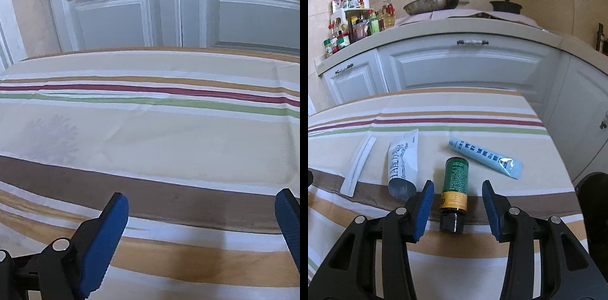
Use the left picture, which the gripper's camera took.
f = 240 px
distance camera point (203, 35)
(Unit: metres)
0.565
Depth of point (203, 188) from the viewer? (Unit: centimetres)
16.0
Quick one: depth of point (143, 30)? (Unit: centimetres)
58.1
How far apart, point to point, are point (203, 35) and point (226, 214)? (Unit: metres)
0.550
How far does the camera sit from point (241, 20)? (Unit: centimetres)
50.0
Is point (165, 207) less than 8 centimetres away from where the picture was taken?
no
